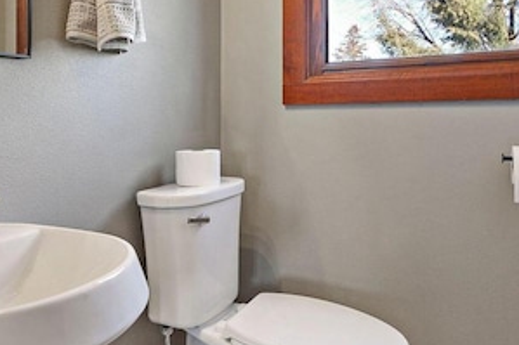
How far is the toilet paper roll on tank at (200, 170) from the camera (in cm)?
145.2
